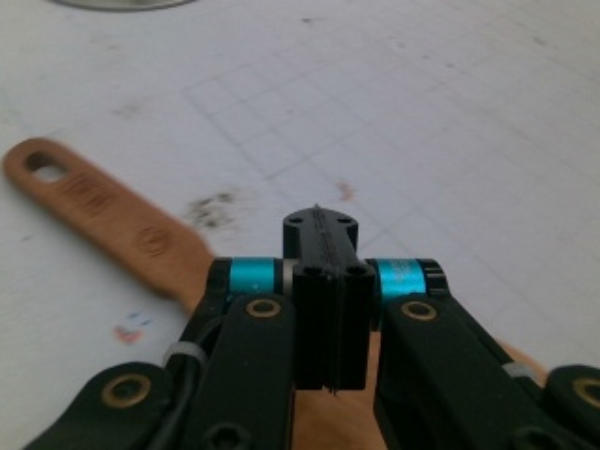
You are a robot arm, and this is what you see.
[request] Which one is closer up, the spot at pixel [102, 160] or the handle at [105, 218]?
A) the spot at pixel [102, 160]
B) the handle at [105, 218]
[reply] B)
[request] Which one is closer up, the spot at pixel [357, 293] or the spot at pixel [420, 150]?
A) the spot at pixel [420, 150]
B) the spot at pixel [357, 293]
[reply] B)
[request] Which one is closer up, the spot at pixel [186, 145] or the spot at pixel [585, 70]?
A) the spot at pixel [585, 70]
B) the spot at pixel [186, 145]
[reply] B)
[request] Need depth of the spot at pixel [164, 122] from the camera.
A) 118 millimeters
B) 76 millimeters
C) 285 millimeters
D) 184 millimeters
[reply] D)
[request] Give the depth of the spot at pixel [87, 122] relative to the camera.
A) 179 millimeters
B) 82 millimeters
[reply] A)
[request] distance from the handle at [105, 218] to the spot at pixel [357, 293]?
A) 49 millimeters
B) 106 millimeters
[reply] B)
